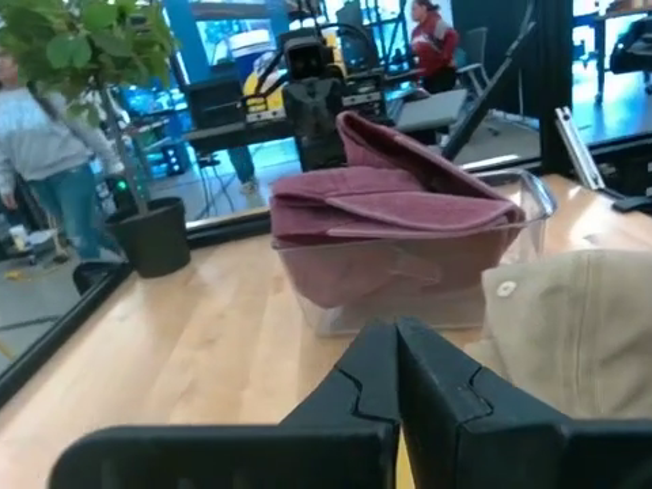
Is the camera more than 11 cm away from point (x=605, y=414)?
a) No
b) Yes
b)
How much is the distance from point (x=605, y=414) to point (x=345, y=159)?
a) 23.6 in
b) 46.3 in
a)
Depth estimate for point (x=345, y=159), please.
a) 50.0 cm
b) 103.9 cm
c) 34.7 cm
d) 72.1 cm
d)
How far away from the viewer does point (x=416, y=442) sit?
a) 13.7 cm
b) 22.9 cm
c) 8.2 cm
c)
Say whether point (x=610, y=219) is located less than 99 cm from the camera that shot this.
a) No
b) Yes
b)
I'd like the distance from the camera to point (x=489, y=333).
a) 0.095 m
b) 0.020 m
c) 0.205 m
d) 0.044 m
c)
